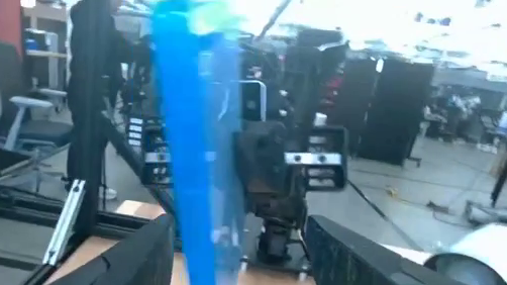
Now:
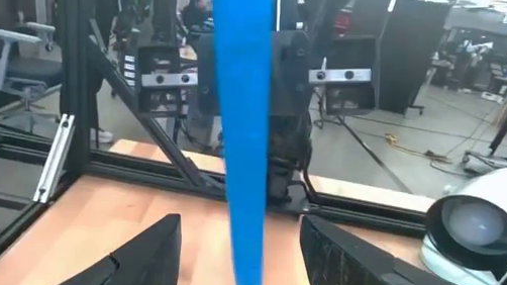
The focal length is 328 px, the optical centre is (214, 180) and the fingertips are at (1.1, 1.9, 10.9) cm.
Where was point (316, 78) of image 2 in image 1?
[293, 160]
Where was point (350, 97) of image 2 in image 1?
[326, 176]
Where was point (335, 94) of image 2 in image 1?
[312, 173]
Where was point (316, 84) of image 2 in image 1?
[294, 164]
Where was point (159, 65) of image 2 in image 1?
[160, 143]
